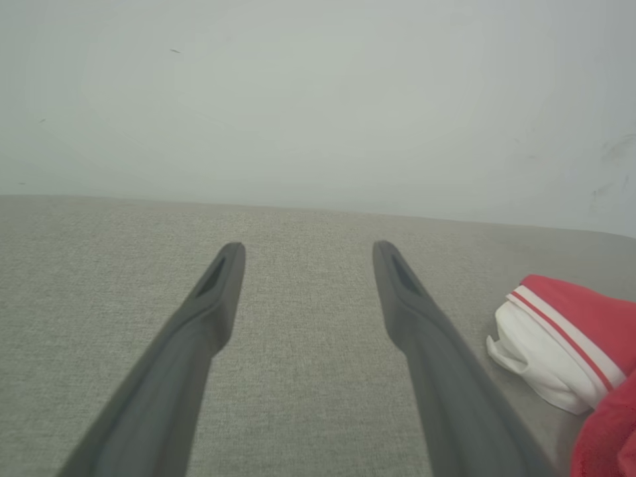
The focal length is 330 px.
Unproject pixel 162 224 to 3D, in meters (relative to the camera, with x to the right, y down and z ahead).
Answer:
(-0.170, -0.016, 0.351)

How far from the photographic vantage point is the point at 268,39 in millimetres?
463

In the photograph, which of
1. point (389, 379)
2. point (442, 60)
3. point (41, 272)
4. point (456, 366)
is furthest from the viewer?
point (442, 60)

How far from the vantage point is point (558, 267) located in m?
0.377

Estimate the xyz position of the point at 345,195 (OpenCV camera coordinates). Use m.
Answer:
(0.051, -0.082, 0.612)

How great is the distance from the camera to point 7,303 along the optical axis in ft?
0.752

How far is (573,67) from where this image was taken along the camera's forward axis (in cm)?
53.0

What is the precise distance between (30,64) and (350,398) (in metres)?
0.614

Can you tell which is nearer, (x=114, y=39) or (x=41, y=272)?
(x=41, y=272)

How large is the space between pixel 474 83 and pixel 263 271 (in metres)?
0.488

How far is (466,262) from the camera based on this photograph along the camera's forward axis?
1.183 feet

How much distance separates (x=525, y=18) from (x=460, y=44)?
11.3 cm

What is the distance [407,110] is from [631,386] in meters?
0.476

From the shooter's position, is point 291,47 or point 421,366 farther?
point 291,47

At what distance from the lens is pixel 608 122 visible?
591 mm

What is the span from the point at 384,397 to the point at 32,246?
32.9 centimetres

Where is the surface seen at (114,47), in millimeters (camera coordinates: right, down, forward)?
(-294, -276, 445)

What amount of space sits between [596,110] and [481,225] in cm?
38.4

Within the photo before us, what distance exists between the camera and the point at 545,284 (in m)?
0.258

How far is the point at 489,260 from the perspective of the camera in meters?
0.371

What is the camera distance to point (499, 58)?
512 mm

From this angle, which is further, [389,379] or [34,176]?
[34,176]

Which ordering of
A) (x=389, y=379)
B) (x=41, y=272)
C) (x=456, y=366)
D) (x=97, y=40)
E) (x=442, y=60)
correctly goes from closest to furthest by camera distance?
1. (x=456, y=366)
2. (x=389, y=379)
3. (x=41, y=272)
4. (x=97, y=40)
5. (x=442, y=60)
